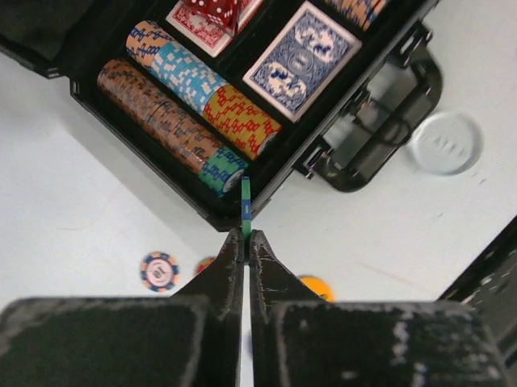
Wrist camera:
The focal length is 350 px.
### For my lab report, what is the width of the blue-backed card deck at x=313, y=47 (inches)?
2.5 in

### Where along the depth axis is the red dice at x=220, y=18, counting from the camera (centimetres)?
That's 31.5 cm.

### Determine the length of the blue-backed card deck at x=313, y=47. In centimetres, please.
I'd say 9.0 cm.

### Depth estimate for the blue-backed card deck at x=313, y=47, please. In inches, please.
12.1 in.

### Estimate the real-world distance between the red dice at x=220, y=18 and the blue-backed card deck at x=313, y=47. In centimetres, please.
8.9 cm or so.

